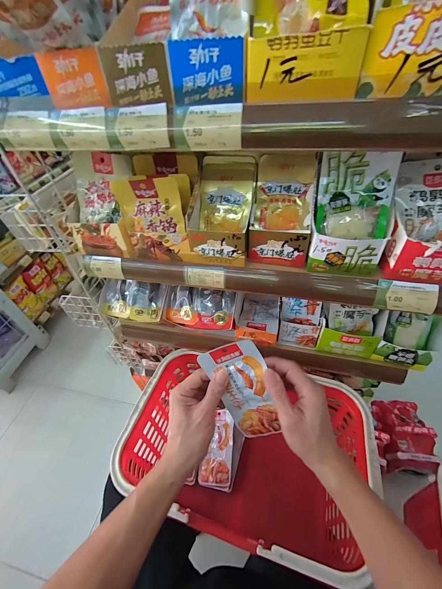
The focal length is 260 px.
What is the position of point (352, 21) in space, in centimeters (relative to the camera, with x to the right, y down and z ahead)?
(10.0, -20.8, 19.8)

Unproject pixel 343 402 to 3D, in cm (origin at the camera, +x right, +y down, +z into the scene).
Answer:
(25.5, 22.6, 54.3)

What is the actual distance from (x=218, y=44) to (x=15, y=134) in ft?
0.820

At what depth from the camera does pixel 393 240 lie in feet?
1.101

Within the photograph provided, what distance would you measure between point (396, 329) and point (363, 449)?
8.56 inches

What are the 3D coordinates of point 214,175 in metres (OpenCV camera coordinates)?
(-0.010, -0.181, 0.395)

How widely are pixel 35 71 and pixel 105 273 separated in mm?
264

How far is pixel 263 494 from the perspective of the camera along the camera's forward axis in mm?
610

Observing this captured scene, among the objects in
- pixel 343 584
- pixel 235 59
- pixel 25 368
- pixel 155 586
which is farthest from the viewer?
pixel 25 368

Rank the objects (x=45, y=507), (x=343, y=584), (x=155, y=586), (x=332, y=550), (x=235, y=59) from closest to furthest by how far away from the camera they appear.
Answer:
(x=235, y=59) < (x=343, y=584) < (x=155, y=586) < (x=332, y=550) < (x=45, y=507)

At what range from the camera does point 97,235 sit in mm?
414

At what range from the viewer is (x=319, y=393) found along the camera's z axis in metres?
0.321

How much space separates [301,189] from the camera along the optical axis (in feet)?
1.238

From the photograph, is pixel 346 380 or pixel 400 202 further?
pixel 346 380

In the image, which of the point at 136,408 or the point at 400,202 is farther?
the point at 136,408

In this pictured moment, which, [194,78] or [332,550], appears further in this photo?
[332,550]

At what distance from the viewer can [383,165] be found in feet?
1.018

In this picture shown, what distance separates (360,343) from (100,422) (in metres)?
1.448

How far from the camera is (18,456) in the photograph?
4.098 ft

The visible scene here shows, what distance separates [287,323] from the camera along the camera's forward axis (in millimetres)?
488

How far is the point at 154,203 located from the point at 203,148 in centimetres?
11.8

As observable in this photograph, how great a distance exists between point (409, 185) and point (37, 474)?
176.6 cm

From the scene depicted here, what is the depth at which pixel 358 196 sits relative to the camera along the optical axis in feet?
1.082
